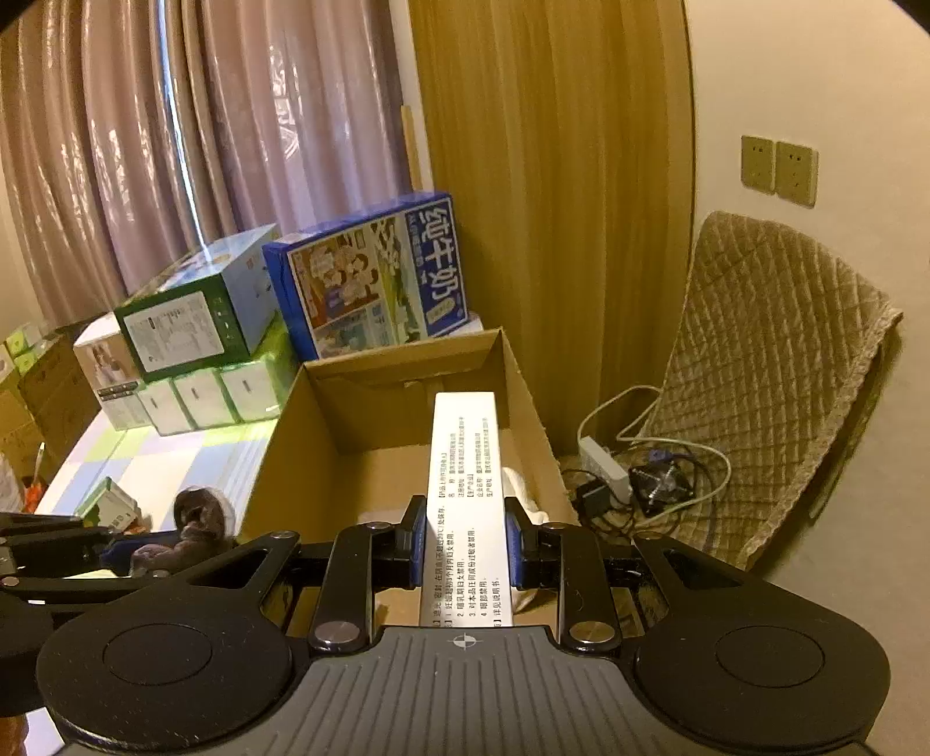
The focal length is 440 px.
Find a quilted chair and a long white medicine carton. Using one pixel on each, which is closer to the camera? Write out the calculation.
Quilted chair: pixel (773, 373), depth: about 52.2 cm
Long white medicine carton: pixel (465, 495), depth: about 13.2 cm
Comparison: 13.2 < 52.2
Answer: long white medicine carton
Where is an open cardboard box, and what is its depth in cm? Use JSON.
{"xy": [279, 466], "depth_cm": 33.7}
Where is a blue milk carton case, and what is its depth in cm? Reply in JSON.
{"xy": [372, 274], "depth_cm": 57.8}
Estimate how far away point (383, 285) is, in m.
0.598
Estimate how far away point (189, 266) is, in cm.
54.0
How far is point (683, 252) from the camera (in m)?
0.774
